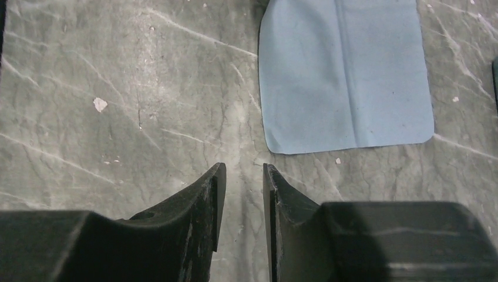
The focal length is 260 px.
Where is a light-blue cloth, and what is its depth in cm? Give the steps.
Location: (345, 84)
Edge pixels: (259, 79), (424, 64)
Apparent span = sqrt((424 - 259)**2 + (79 - 64)**2) = 166 px
Real span ~ 13.3 cm
Distance = focal length * real span / apparent span = 260 * 13.3 / 166 = 20.8 cm
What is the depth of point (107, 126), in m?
0.18
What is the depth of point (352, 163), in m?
0.19
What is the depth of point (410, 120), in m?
0.20
